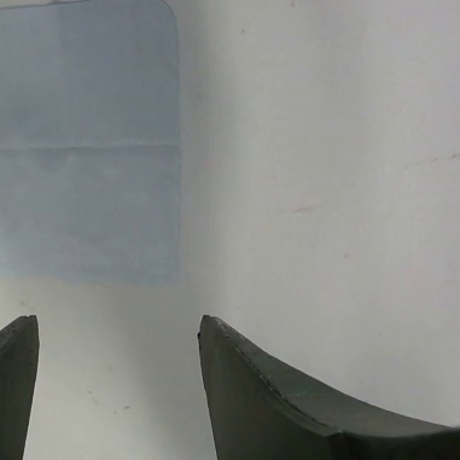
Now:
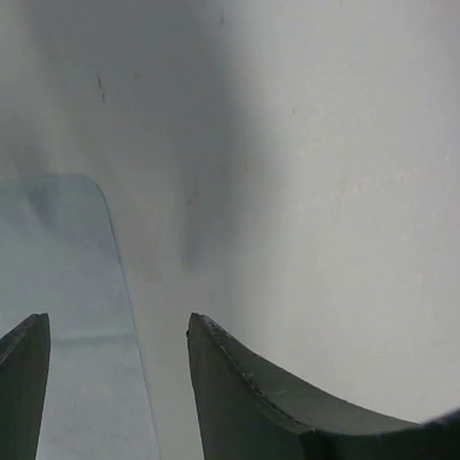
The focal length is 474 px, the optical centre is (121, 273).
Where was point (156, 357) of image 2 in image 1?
[191, 168]
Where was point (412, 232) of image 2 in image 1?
[406, 72]
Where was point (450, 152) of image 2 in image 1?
[446, 7]
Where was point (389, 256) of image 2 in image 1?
[386, 91]
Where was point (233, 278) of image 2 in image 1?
[265, 101]
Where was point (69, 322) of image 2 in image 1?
[125, 133]
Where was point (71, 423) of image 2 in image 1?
[109, 226]
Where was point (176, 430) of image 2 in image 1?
[196, 234]
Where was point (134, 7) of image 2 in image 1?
out of view
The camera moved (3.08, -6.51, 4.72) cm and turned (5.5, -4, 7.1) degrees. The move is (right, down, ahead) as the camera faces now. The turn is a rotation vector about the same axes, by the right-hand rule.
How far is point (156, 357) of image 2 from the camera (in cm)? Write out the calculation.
In image 1: (191, 168)
Lens distortion: small
Without the rotation = (191, 168) rotated by (-5.5, 4, -7.1) degrees = (213, 204)
Disparity in y = 204 - 357 = -153 px
Pixels from centre = 204 - 273 = -69 px
Depth = (focal length · move down - pixels from centre · move ahead) / disparity = (474 · (-6.51) - (-69) · 4.72) / (-153) = (-3085.74 - (-325.68)) / (-153) = -2760.06 / (-153) = 18.0 cm
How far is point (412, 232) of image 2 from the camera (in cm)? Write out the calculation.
In image 1: (406, 72)
Lens distortion: small
Without the rotation = (406, 72) rotated by (-5.5, 4, -7.1) degrees = (416, 81)
Disparity in y = 81 - 232 = -151 px
Pixels from centre = 81 - 273 = -192 px
Depth = (focal length · move down - pixels from centre · move ahead) / disparity = (474 · (-6.51) - (-192) · 4.72) / (-151) = (-3085.74 - (-906.24)) / (-151) = -2179.5 / (-151) = 14.4 cm
